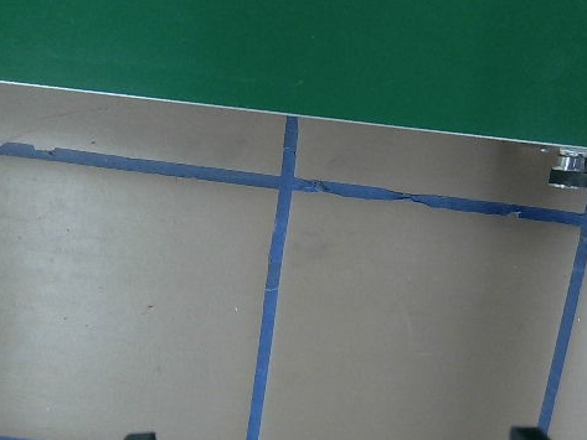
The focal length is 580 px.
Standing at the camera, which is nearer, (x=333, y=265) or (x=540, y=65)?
(x=540, y=65)

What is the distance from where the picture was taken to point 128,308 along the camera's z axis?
1.480 ft

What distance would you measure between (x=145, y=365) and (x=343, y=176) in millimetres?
217

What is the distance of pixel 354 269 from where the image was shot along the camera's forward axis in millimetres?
452

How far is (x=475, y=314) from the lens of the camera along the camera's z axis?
0.460 metres

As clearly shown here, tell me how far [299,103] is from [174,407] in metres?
0.268

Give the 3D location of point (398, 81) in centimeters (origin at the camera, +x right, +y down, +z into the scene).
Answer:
(6.5, -8.6, 35.9)

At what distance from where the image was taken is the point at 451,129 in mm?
364

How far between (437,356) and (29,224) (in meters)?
0.336

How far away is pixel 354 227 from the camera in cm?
44.7

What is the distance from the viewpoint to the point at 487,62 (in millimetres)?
359

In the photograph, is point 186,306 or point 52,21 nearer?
point 52,21

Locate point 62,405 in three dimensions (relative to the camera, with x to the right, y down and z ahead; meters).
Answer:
(-0.187, 0.151, 0.461)

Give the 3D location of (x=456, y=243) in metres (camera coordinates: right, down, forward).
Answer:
(0.127, 0.018, 0.451)

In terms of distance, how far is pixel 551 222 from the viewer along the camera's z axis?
45.1 cm

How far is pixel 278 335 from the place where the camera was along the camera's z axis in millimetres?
458

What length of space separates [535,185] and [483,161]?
0.148 feet

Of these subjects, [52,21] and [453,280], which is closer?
[52,21]

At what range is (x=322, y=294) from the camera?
1.489 feet

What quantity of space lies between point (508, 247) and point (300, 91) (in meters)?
0.214

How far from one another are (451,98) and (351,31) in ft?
0.243
